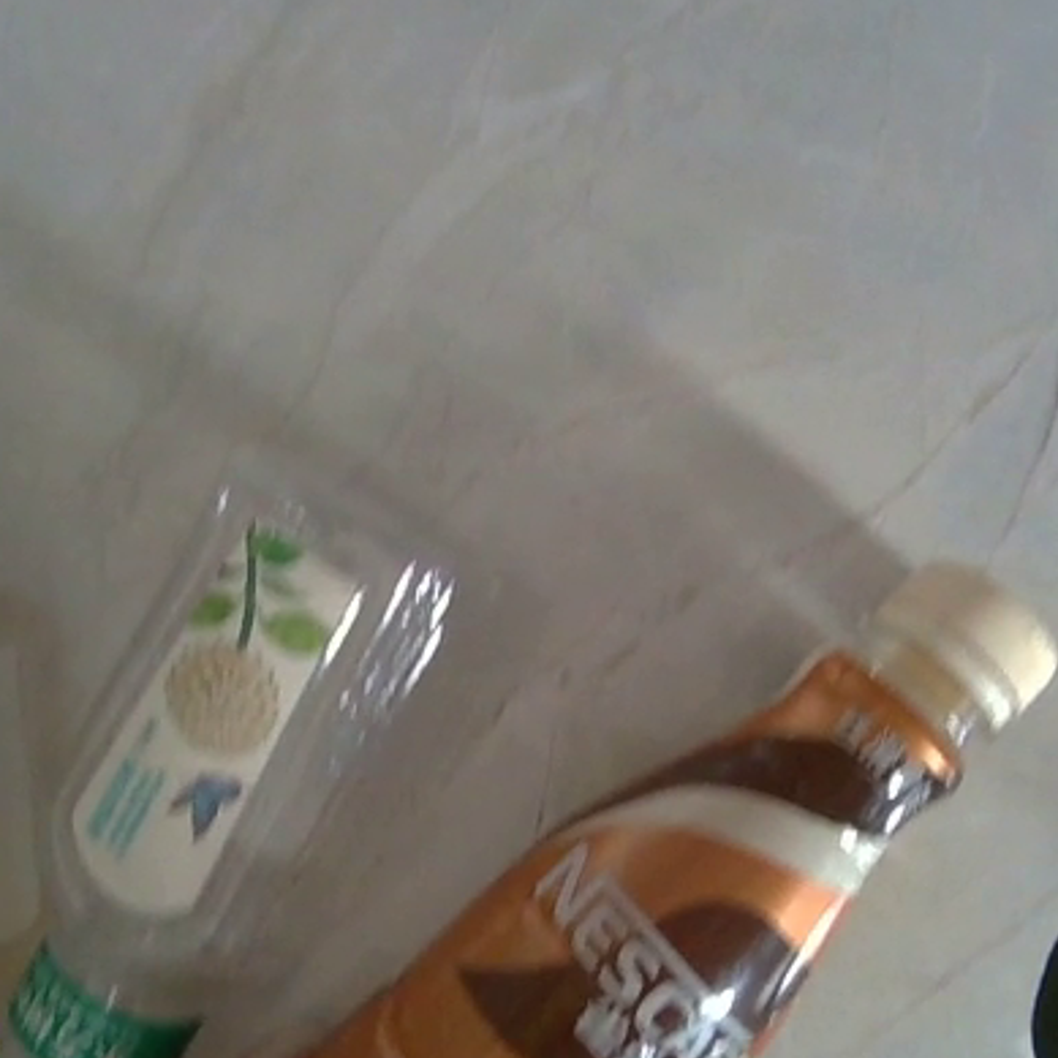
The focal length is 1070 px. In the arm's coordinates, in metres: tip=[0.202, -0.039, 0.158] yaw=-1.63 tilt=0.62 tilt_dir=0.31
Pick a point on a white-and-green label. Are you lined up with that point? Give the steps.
White-and-green label: at (218, 749)
Going straight down, the gripper lands at: (648, 842)
Gap right in the image ≈ -0.080 m
Gap up in the image ≈ 0.017 m
Image right, in the arm's axes = (cos(yaw), sin(yaw)) = (cos(-1.63), sin(-1.63)) = (-0.059, -0.998)
Image up, in the arm's axes = (-sin(yaw), cos(yaw)) = (0.998, -0.059)
Move = gap right × image right + gap up × image up = -0.080 × (-0.059, -0.998) + 0.017 × (0.998, -0.059) = (0.022, 0.079) m
Goal = tip + move = (0.202, -0.039) + (0.022, 0.079) = (0.224, 0.040) m
Distance to move = √(0.022² + 0.079²) = 0.082 m
Lined up (within 0.02 m)? 0.082 ≥ 0.02, so no
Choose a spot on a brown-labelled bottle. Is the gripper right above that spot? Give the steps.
Brown-labelled bottle: at (694, 964)
Going straight down, the gripper lands at: (648, 842)
Gap right in the image ≈ 0.008 m
Gap up in the image ≈ -0.020 m
Image right, in the arm's axes = (cos(yaw), sin(yaw)) = (cos(-1.63), sin(-1.63)) = (-0.059, -0.998)
Image up, in the arm's axes = (-sin(yaw), cos(yaw)) = (0.998, -0.059)
Move = gap right × image right + gap up × image up = 0.008 × (-0.059, -0.998) + (-0.020) × (0.998, -0.059) = (-0.020, -0.007) m
Goal = tip + move = (0.202, -0.039) + (-0.020, -0.007) = (0.182, -0.046) m
Distance to move = √((-0.020)² + (-0.007)²) = 0.021 m
Lined up (within 0.02 m)? 0.021 ≥ 0.02, so no
